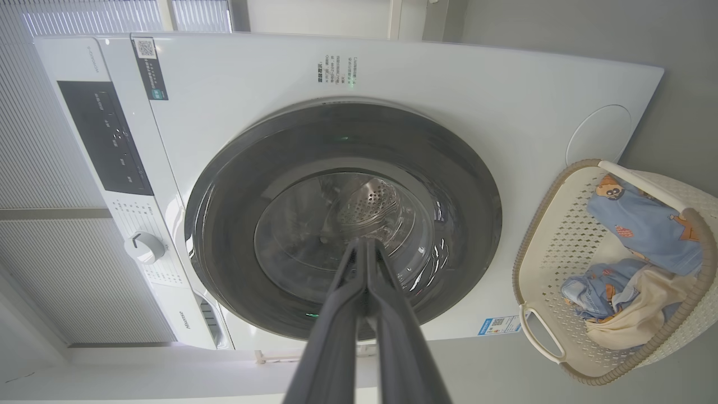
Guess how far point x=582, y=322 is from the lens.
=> ~45.9 centimeters
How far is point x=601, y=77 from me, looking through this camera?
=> ~35.8 centimeters
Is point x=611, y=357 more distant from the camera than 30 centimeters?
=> yes
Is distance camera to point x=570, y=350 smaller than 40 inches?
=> yes
